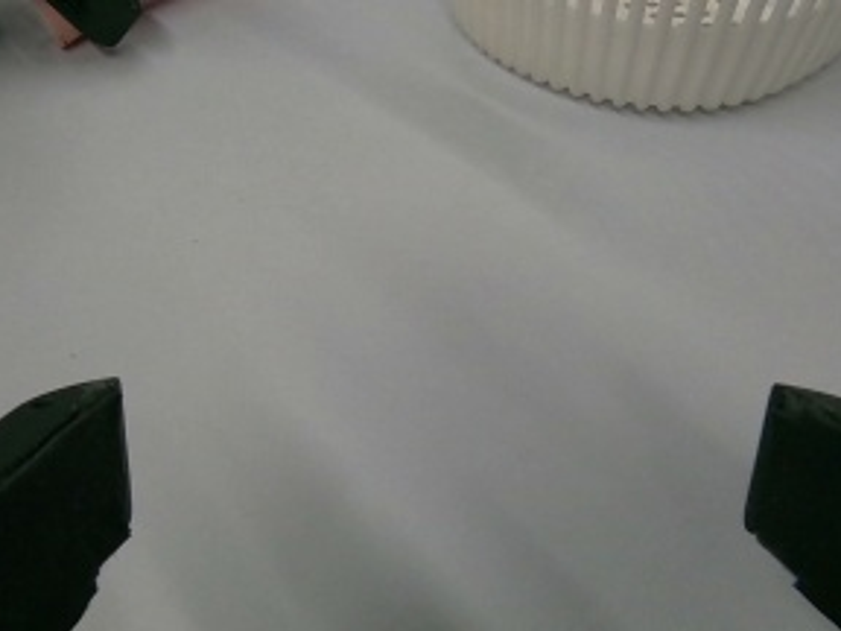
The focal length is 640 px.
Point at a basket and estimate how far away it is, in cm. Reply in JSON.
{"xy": [658, 51], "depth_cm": 18.9}
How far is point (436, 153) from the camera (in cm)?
21.4
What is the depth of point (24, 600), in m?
0.064
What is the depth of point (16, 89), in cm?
27.5
